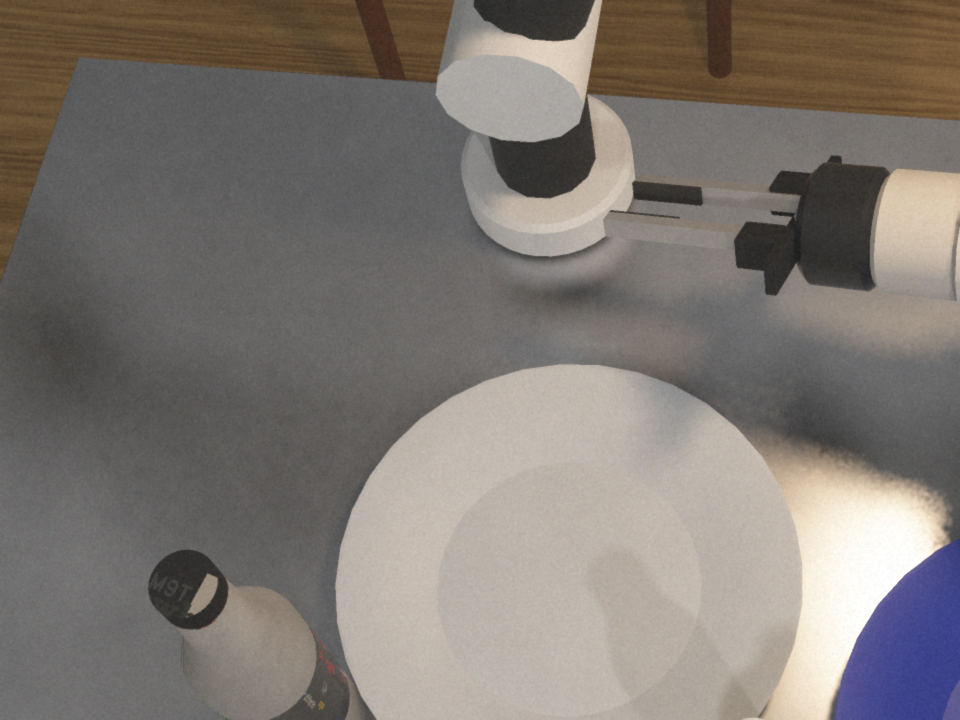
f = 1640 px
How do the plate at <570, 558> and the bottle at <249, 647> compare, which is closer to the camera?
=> The bottle.
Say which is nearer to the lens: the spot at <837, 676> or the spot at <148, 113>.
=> The spot at <837, 676>.
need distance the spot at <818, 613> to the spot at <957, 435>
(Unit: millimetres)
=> 130 millimeters.
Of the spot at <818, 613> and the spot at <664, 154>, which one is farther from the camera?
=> The spot at <664, 154>.
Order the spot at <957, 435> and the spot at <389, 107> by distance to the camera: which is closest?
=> The spot at <957, 435>.
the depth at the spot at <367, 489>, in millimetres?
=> 922 millimeters.
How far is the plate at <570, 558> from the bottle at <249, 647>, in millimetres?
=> 233 millimeters.
